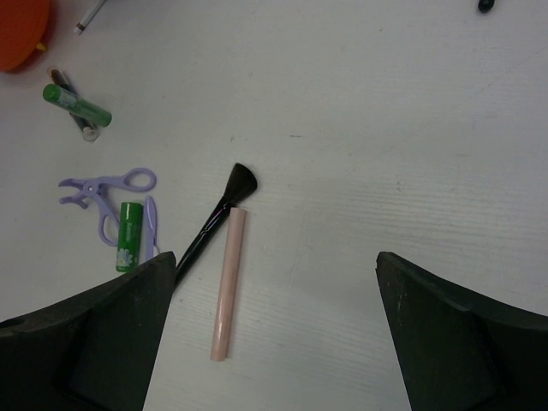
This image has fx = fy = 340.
[request] To give the black brush located at (242, 181) more sideways clearance from the green tube located at (57, 96), which way should the black brush located at (242, 181) be slid in the image, left or right?
[reply] right
[request] Is the pale pink cylindrical stick located at (227, 290) inside a full-height crop that spans from the image's left edge to the gripper?
[reply] yes
[request] Is it true or false that the black brush located at (242, 181) lies on the side of the green tube located at (57, 96) opposite the right?
[reply] false
